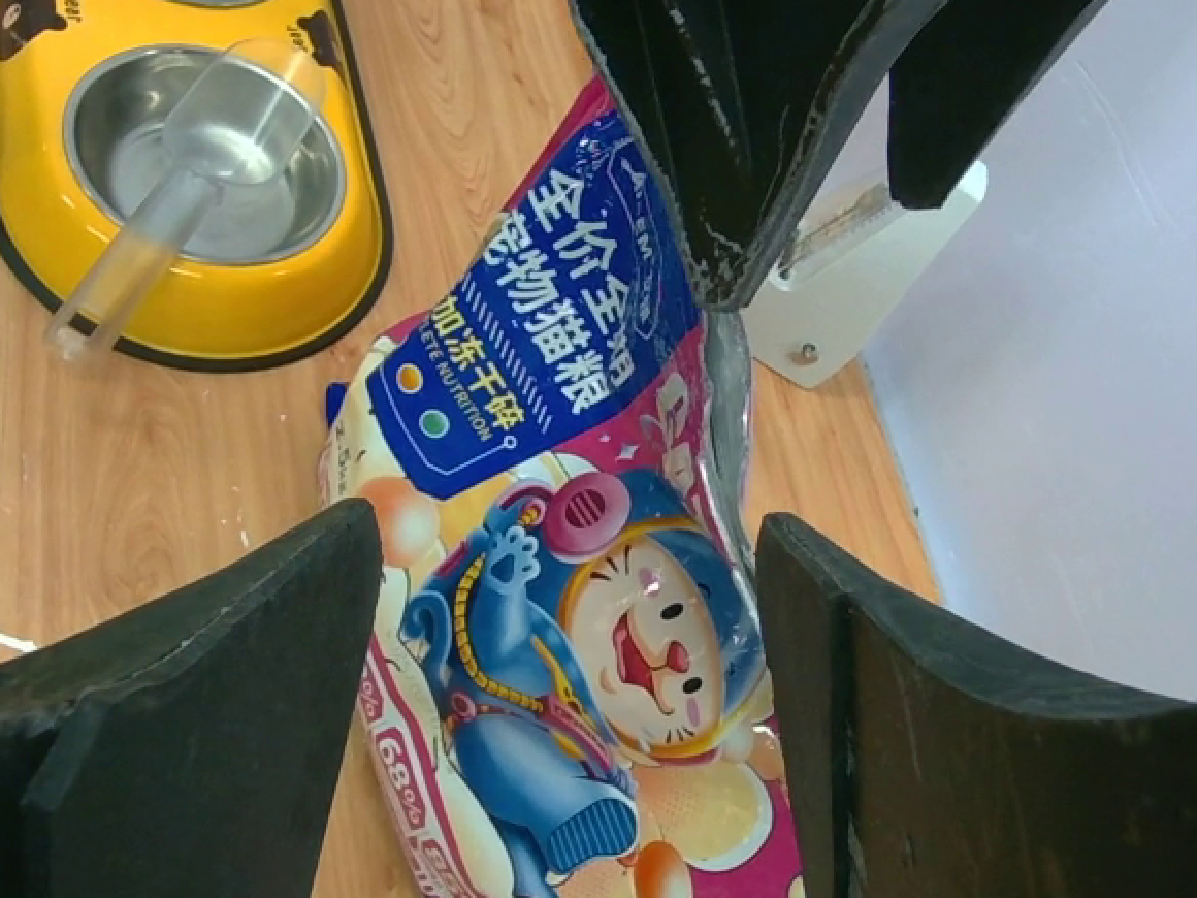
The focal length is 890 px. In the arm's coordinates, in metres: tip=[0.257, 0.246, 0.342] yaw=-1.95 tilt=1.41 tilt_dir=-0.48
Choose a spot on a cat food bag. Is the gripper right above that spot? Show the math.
Cat food bag: pixel (562, 686)
Going straight down, the gripper lands at: (218, 759)
Offset right in the picture ≈ 0.082 m
Offset up in the picture ≈ 0.009 m
Picture right, in the arm's axes = (cos(yaw), sin(yaw)) = (cos(-1.95), sin(-1.95)) = (-0.370, -0.929)
Picture up, in the arm's axes = (-sin(yaw), cos(yaw)) = (0.929, -0.370)
Move = offset right × picture right + offset up × picture up = 0.082 × (-0.370, -0.929) + 0.009 × (0.929, -0.370) = (-0.022, -0.080) m
Target = tip + move = (0.257, 0.246) + (-0.022, -0.080) = (0.235, 0.166) m
Distance to move = √((-0.022)² + (-0.080)²) = 0.083 m
Lined up (within 0.02 m)? 0.083 ≥ 0.02, so no
